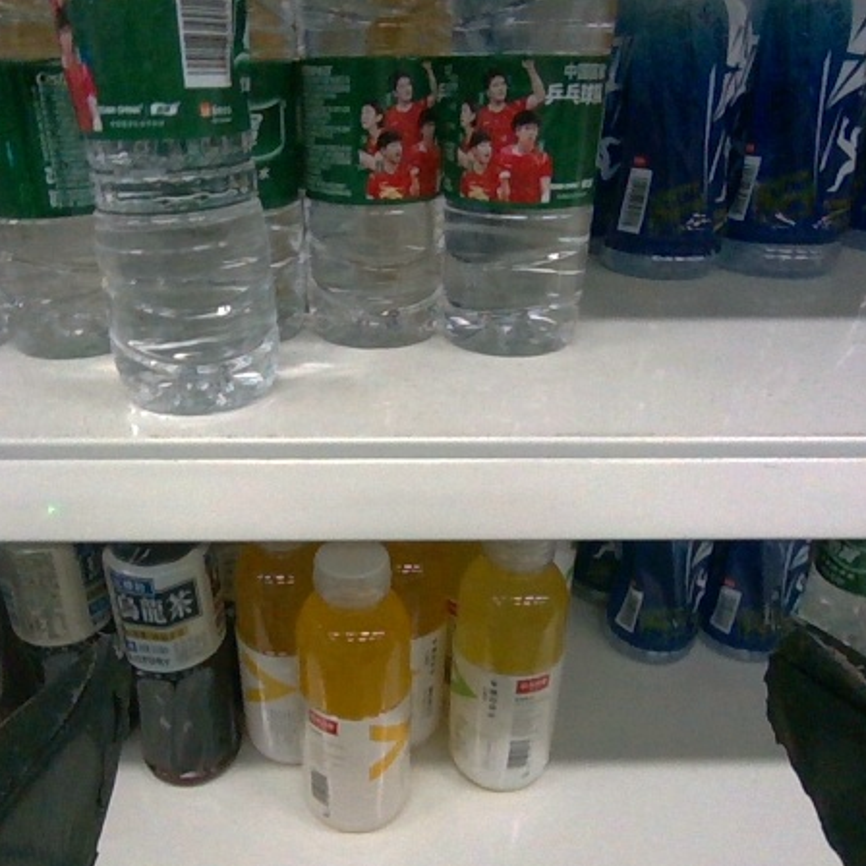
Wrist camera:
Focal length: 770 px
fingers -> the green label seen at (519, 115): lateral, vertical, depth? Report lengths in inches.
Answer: right 1.7 in / up 1.7 in / forward 9.6 in
